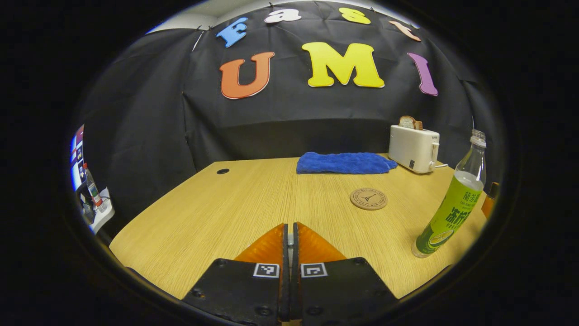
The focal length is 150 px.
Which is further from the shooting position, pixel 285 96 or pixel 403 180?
pixel 285 96

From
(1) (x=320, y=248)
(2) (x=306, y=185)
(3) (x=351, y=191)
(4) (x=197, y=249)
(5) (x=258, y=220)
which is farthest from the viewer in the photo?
(2) (x=306, y=185)

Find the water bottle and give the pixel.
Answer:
(452, 203)

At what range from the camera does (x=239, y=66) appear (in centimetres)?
54.9

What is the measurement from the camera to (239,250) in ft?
0.59

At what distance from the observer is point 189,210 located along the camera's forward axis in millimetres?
275

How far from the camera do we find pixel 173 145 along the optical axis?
591 mm

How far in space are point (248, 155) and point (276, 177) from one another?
28.9 cm

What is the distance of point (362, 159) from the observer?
0.47 metres

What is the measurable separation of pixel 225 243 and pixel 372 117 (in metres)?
0.66

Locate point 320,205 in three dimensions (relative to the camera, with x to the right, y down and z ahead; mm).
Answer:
(62, 92, 288)

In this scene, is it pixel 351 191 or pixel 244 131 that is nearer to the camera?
pixel 351 191

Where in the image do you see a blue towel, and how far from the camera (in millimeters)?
(344, 163), 467 millimeters

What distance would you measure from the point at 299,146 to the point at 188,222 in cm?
51.8

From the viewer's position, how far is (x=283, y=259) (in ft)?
0.27

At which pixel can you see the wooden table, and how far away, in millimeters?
(217, 213), 272 millimeters

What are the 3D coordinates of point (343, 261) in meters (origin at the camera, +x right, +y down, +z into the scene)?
(0.033, 0.067, 0.069)

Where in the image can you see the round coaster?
(369, 198)

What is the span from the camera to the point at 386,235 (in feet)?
0.56

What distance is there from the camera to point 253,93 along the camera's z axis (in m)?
0.57

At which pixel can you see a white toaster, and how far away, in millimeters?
(414,148), 332 millimeters

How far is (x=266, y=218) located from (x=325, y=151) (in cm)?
44.1
